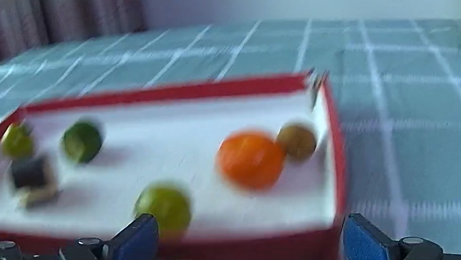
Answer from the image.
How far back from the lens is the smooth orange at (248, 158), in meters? Roughly 0.244 meters.
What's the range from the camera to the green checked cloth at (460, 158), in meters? Roughly 0.261 meters.
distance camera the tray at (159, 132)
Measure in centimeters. Roughly 34.2 centimeters.
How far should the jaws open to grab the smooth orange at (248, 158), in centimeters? Roughly 4.4 centimeters.
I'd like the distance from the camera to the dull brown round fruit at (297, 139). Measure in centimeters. Roughly 26.9 centimeters.
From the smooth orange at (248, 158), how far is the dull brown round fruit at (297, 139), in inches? Roughly 1.7 inches.
